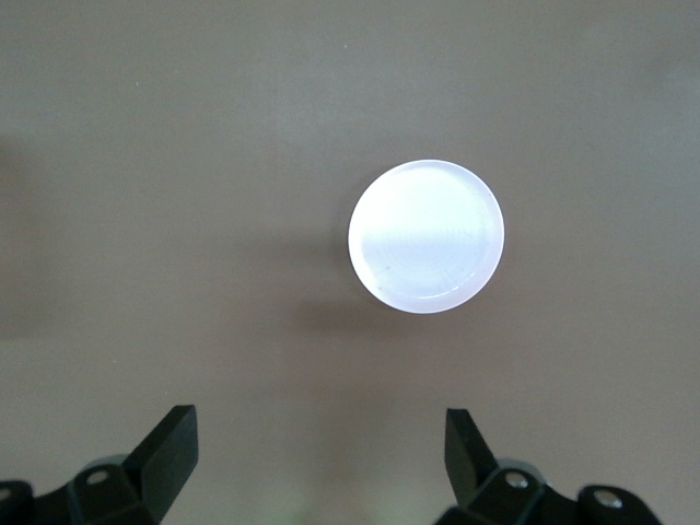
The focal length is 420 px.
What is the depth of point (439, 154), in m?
0.495
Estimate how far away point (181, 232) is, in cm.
51.5
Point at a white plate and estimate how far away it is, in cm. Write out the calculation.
Position in the image: (427, 234)
Opposite edges: (349, 236), (503, 236)
Apparent size = 503 - 349 = 154 px
Physical size ≈ 18.3 cm
Distance from the camera = focal length × physical size / apparent size = 420 × 18.3 / 154 = 49.9 cm
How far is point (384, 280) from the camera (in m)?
0.522
